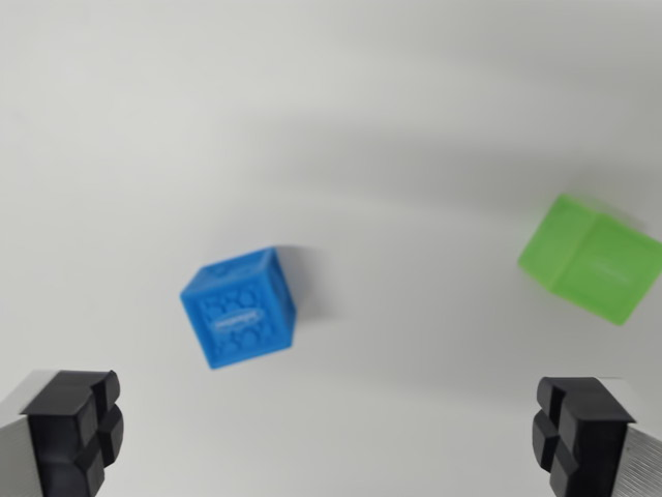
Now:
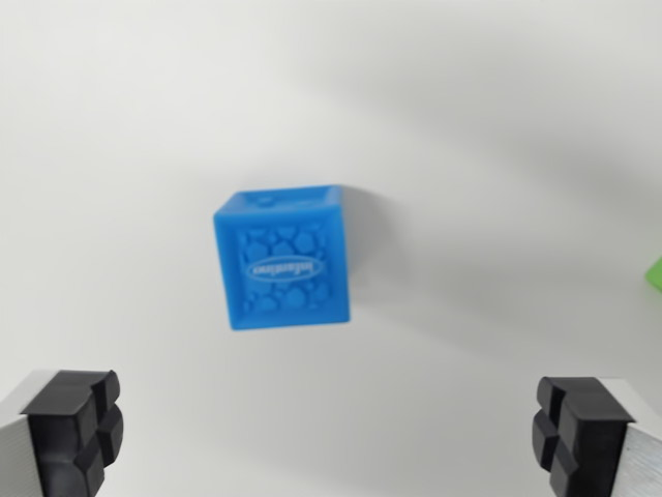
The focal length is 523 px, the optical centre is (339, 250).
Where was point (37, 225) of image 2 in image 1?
[67, 320]
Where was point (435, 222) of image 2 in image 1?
[350, 257]
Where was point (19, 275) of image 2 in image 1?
[61, 359]
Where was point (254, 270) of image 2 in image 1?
[217, 325]
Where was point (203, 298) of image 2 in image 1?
[195, 348]
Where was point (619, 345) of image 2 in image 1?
[513, 319]
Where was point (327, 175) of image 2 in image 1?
[263, 241]
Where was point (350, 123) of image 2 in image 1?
[270, 202]
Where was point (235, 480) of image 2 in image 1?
[251, 479]
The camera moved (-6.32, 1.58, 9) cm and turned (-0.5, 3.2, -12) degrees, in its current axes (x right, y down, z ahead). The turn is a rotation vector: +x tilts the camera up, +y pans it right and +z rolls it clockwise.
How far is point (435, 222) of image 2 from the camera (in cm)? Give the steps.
Same point in image 1: (350, 257)
Lens distortion: small
With the camera's turn undone = (350, 257) rotated by (0.5, -3.2, 12) degrees = (320, 252)
Shift in x = 320 - 435 = -115 px
Pixels from centre = 320 - 339 = -19 px
Depth = (focal length * move right - pixels from centre * move ahead) / shift = (523 * (-6.32) - (-19) * 9) / (-115) = (-3305.36 - (-171)) / (-115) = -3134.36 / (-115) = 27.3 cm
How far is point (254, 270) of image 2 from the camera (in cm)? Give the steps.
Same point in image 1: (217, 325)
Lens distortion: small
With the camera's turn undone = (217, 325) rotated by (0.5, -3.2, 12) degrees = (173, 291)
Shift in x = 173 - 254 = -81 px
Pixels from centre = 173 - 339 = -166 px
Depth = (focal length * move right - pixels from centre * move ahead) / shift = (523 * (-6.32) - (-166) * 9) / (-81) = (-3305.36 - (-1494)) / (-81) = -1811.36 / (-81) = 22.4 cm
